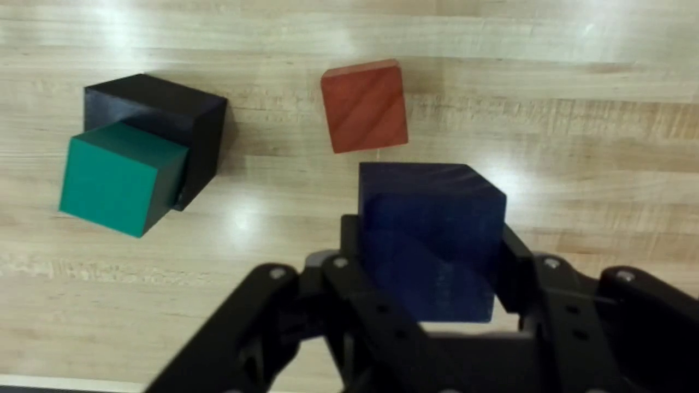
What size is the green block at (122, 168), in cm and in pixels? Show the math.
True size ≈ 5.9 cm
Endpoints: (104, 225), (136, 129)
Apparent size = √((136 - 104)² + (225 - 129)²) = 101 px
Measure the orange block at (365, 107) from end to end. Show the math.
True size ≈ 5.1 cm
Endpoints: (358, 65), (372, 148)
Apparent size = √((372 - 358)² + (148 - 65)²) = 84 px
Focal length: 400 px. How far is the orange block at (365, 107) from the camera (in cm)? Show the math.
Depth = focal length · true size / apparent size = 400 · 5.1 / 84 = 24.3 cm
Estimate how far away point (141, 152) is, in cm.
21.7
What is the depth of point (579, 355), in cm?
7.9
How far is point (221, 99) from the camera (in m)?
0.29
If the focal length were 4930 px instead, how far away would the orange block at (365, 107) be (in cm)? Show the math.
Depth = focal length · true size / apparent size = 4930 · 5.1 / 84 = 299.3 cm
